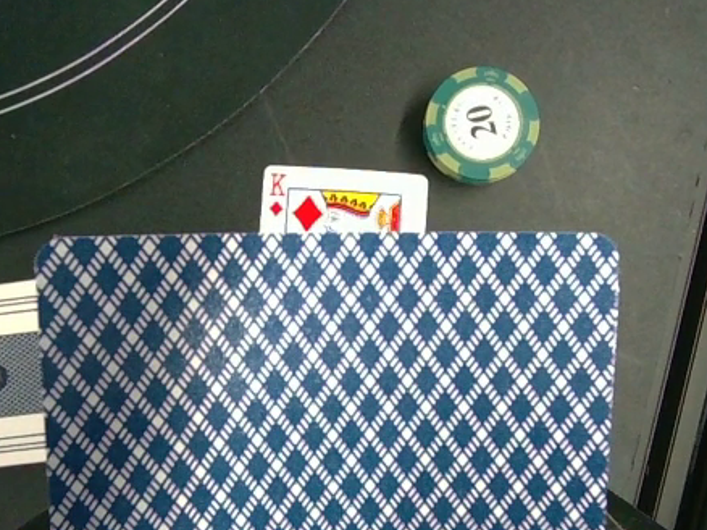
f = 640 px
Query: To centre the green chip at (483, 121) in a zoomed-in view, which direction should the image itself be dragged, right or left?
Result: Left
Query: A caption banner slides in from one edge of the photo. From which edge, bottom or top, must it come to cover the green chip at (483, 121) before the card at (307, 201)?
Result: Top
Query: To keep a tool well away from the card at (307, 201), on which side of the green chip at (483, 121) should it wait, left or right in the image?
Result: Right
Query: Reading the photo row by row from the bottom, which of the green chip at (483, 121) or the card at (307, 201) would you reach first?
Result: The card
